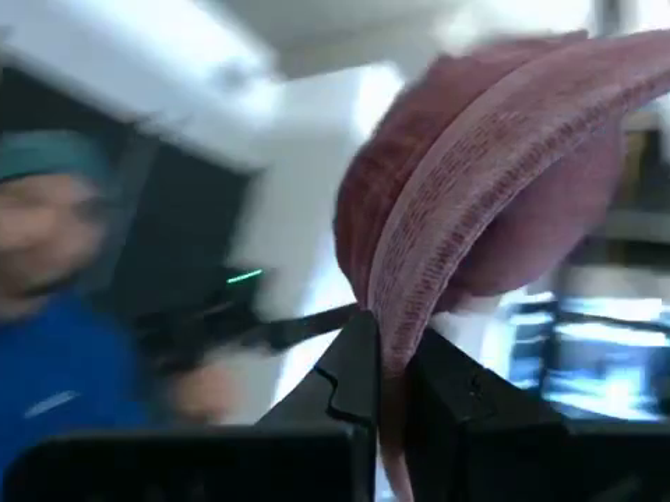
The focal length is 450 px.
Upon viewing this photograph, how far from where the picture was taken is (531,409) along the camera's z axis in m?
0.06

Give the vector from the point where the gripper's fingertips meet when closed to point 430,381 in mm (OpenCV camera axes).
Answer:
(1, 1, -38)

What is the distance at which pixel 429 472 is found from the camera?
7.3 centimetres

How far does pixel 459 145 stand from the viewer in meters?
0.09

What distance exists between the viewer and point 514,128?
0.08m

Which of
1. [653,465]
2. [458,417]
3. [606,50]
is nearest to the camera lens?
[653,465]

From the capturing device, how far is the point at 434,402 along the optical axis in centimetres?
6.8

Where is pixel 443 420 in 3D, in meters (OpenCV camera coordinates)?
(0.016, 0.025, 0.065)

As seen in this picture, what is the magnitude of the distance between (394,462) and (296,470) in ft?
0.20

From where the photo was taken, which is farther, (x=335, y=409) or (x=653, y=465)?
(x=335, y=409)

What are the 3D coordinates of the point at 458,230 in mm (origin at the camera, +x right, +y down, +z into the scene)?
(21, -3, 76)

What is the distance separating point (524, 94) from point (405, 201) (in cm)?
3.0

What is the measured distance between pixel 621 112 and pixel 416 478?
2.84 inches

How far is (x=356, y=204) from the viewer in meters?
0.12

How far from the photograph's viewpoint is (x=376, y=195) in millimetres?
107

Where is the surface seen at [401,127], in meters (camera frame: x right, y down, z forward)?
(0.016, -0.029, 0.108)

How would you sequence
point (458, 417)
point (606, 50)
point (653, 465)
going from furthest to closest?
point (606, 50) > point (458, 417) > point (653, 465)

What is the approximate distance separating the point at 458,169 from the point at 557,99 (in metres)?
0.02

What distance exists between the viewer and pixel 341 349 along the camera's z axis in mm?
82

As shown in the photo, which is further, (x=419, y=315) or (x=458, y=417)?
(x=419, y=315)

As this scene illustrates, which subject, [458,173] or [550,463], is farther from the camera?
[458,173]

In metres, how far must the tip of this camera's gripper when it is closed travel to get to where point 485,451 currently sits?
0.06

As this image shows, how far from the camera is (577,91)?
0.244 ft

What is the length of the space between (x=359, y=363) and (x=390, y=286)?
19 mm

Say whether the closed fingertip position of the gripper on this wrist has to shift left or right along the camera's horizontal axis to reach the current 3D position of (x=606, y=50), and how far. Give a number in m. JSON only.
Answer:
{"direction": "right", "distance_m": 0.036}

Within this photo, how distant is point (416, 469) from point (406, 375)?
17mm
